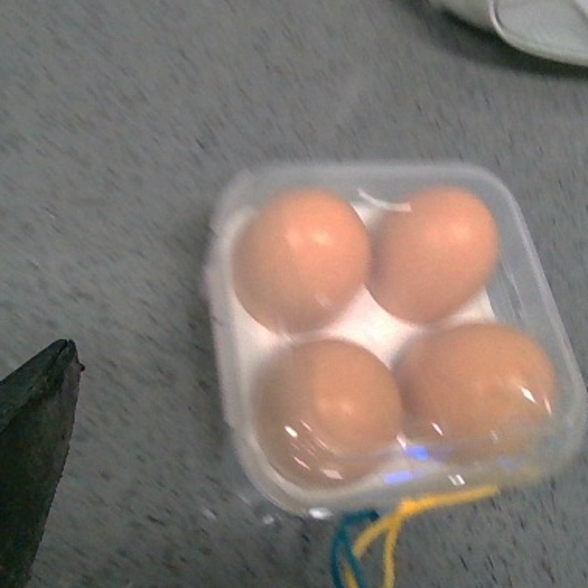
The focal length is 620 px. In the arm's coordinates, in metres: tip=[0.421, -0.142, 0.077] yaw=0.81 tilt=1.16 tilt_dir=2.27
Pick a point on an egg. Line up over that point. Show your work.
Egg: at (302, 260)
Going straight down, the gripper lands at: (210, 515)
Offset right in the picture ≈ 0.011 m
Offset up in the picture ≈ 0.055 m
Picture right, in the arm's axes = (cos(yaw), sin(yaw)) = (cos(0.81), sin(0.81)) = (0.689, 0.724)
Picture up, in the arm's axes = (-sin(yaw), cos(yaw)) = (-0.724, 0.689)
Move = offset right × picture right + offset up × picture up = 0.011 × (0.689, 0.724) + 0.055 × (-0.724, 0.689) = (-0.032, 0.046) m
Goal = tip + move = (0.421, -0.142) + (-0.032, 0.046) = (0.389, -0.096) m
Length of the move = √((-0.032)² + 0.046²) = 0.056 m
Lined up before the move (within 0.02 m)? 0.056 ≥ 0.02, so no
